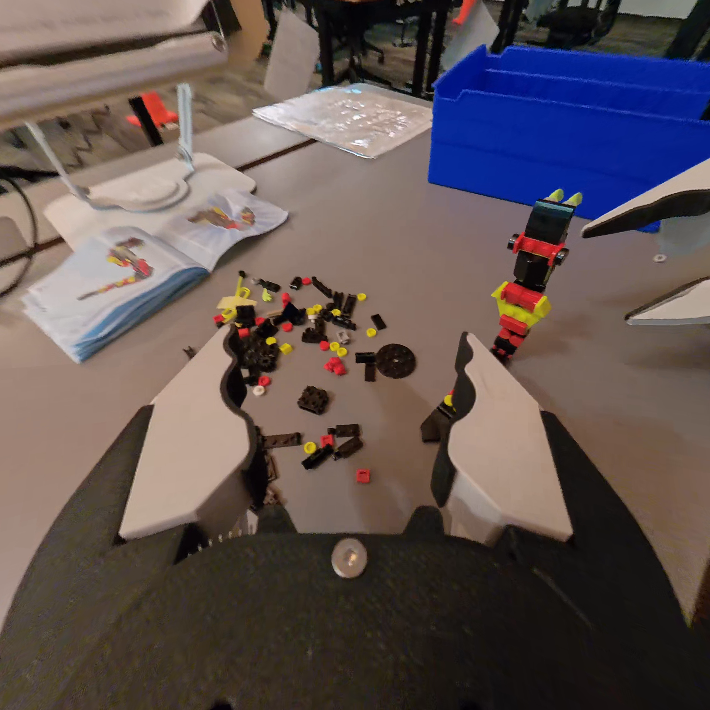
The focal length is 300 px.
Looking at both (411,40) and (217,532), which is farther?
(411,40)

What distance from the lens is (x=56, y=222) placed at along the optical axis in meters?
0.36

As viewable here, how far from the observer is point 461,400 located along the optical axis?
0.10 meters

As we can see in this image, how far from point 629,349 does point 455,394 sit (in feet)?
0.77

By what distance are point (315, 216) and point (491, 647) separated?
39.2 cm

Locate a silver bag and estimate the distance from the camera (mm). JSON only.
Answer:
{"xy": [345, 119], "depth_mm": 538}

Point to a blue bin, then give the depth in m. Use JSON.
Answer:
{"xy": [557, 115], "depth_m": 0.291}

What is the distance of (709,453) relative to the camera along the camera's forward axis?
0.641ft

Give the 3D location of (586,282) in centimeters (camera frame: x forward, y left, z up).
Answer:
(29.1, -22.6, 7.1)

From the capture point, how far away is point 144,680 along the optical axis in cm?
3.8

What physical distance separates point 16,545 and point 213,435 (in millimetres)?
208

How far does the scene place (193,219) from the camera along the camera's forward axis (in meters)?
0.34

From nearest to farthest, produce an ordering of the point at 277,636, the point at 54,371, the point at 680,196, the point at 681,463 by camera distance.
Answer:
the point at 277,636 < the point at 680,196 < the point at 681,463 < the point at 54,371

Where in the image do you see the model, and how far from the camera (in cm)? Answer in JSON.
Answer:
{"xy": [530, 284], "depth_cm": 16.3}

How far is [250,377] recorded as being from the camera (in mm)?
229

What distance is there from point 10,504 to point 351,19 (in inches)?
103.86

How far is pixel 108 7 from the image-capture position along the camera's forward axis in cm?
23.2

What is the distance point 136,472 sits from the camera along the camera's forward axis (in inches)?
2.67

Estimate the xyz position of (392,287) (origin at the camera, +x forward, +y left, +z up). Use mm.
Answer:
(292, -37, 67)

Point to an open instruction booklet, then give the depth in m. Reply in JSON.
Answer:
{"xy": [127, 276], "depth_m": 0.278}

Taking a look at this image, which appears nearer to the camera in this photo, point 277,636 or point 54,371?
point 277,636
